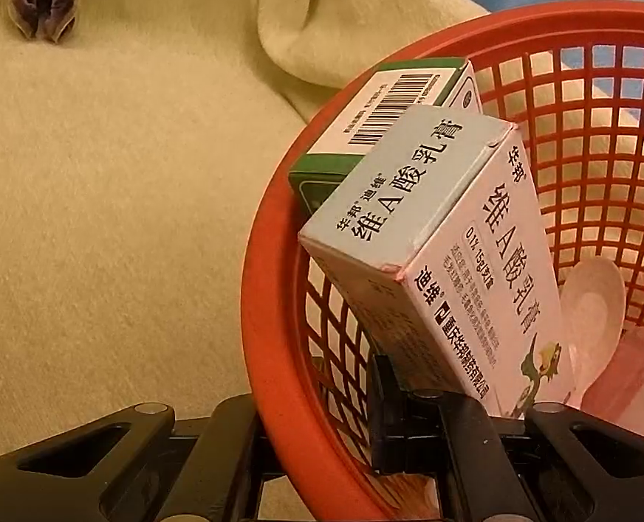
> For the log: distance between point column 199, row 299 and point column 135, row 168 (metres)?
0.098
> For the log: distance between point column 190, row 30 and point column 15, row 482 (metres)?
0.464
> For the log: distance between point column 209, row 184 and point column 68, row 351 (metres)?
0.157
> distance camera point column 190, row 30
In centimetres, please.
45.8
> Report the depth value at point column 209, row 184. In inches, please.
14.0
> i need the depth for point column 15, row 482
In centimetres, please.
6.3
